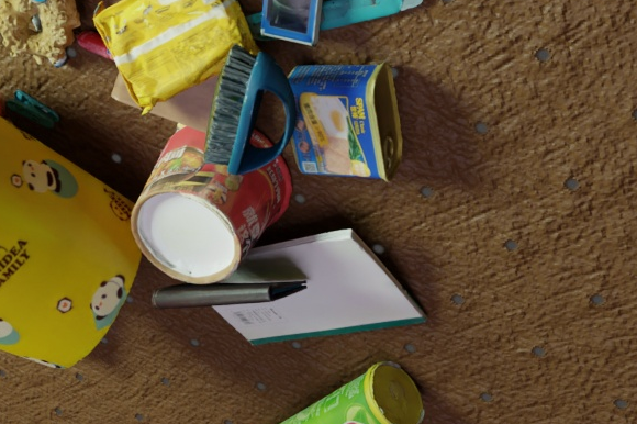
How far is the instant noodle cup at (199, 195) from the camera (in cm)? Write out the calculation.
Endpoints: (276, 157), (213, 283)
Actual size ≈ 13.3 cm
Size in the image = √((276 − 213)² + (283 − 157)²) = 141 px
Focal length ≈ 1010 px
Depth = focal length × actual size ÷ size in the image = 1010 × 13.3 ÷ 141 = 95.3 cm
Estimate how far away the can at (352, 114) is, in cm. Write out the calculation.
Endpoints: (344, 65), (344, 176)
Actual size ≈ 9.7 cm
Size in the image = 176 − 65 = 111 px
Depth = focal length × actual size ÷ size in the image = 1010 × 9.7 ÷ 111 = 88.3 cm
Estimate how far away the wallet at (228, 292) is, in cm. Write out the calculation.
Endpoints: (151, 296), (303, 290)
Actual size ≈ 14.4 cm
Size in the image = √((303 − 151)² + (296 − 290)²) = 152 px
Depth = focal length × actual size ÷ size in the image = 1010 × 14.4 ÷ 152 = 95.7 cm
